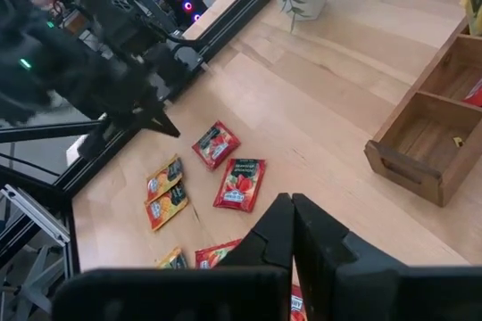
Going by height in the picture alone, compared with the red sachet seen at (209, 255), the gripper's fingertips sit higher.
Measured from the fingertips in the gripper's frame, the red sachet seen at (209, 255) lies 8.8 centimeters to the left, 19.2 centimeters down and 20.9 centimeters forward.
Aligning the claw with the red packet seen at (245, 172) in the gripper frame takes 4.5 centimeters to the left and 10.6 centimeters down.
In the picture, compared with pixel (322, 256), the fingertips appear higher.
